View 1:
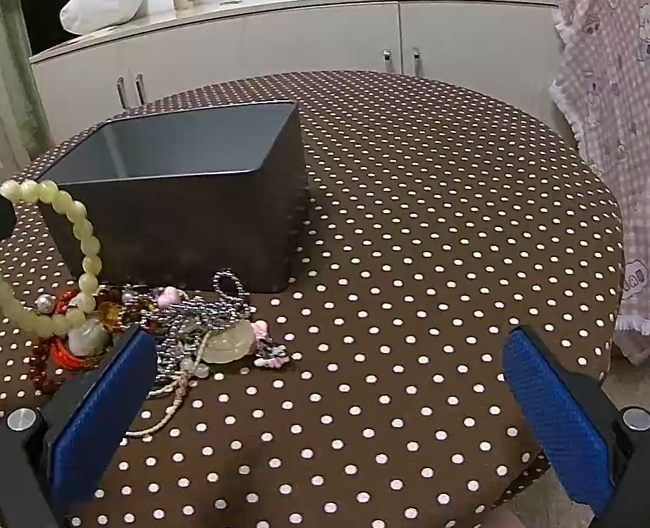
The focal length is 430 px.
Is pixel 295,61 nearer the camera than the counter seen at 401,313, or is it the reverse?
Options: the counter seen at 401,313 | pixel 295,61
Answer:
the counter seen at 401,313
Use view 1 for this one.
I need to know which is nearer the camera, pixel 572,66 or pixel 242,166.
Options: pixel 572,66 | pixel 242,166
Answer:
pixel 242,166
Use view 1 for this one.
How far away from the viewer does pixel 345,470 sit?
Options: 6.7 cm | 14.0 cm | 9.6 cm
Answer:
14.0 cm
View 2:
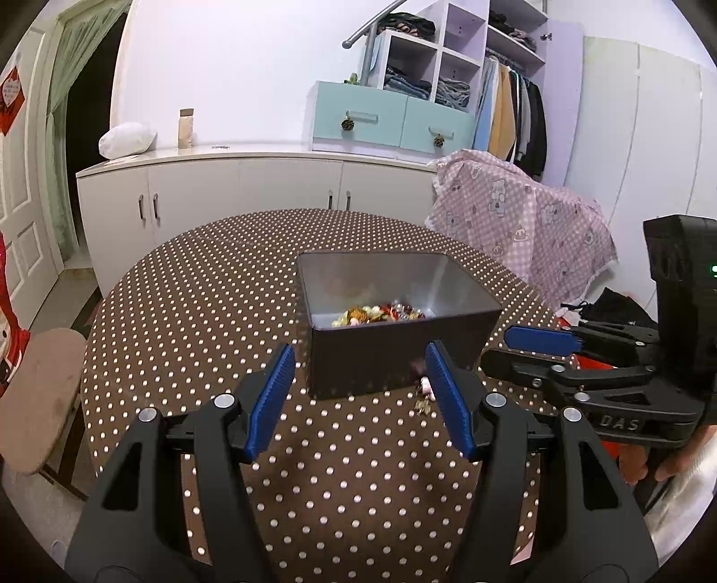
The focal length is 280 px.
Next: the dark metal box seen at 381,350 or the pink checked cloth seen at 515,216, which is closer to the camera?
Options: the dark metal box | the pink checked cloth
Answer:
the dark metal box
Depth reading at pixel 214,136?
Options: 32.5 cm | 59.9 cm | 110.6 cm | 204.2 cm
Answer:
110.6 cm
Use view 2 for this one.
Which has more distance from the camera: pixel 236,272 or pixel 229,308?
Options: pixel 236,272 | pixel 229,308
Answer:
pixel 236,272
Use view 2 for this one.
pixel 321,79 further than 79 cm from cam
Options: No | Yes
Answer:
Yes
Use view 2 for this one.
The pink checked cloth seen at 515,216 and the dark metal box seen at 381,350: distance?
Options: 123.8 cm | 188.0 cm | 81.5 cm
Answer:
81.5 cm
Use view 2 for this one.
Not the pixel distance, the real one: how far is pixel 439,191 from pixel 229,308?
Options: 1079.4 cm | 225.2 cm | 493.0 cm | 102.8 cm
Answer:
102.8 cm
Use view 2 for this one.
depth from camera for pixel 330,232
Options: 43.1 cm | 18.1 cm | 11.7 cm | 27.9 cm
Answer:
43.1 cm
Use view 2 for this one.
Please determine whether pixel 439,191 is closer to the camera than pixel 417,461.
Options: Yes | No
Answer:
No
